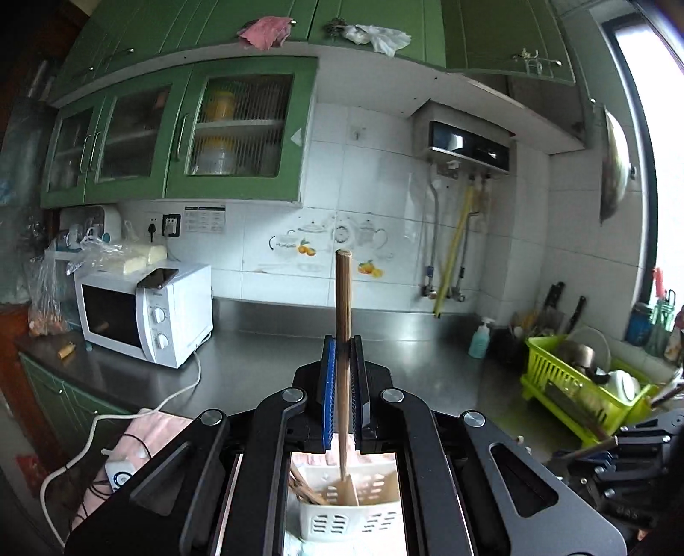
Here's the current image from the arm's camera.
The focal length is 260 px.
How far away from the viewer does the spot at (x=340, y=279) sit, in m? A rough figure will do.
Roughly 0.12 m
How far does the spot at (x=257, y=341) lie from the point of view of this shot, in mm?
Roughly 886 mm
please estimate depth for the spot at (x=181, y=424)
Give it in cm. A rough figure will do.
Roughly 40 cm
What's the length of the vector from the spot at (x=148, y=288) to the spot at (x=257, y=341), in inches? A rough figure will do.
Roughly 18 in
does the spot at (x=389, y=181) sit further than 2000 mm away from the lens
No
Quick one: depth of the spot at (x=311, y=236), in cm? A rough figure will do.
Roughly 94 cm
